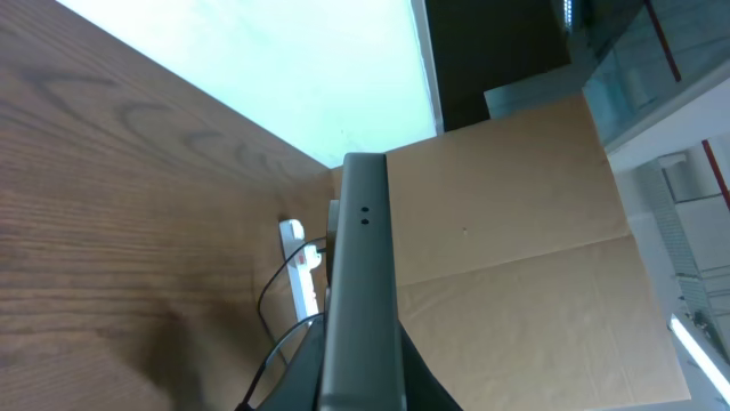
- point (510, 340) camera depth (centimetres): 99.6
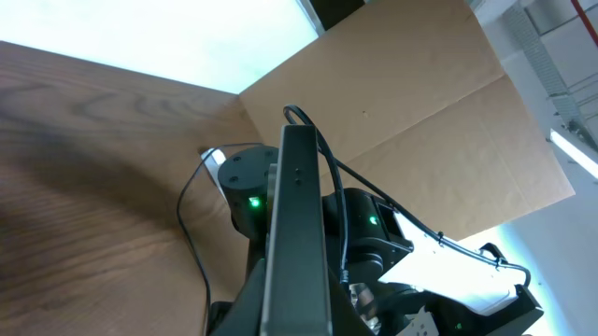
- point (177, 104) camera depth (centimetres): 72.7
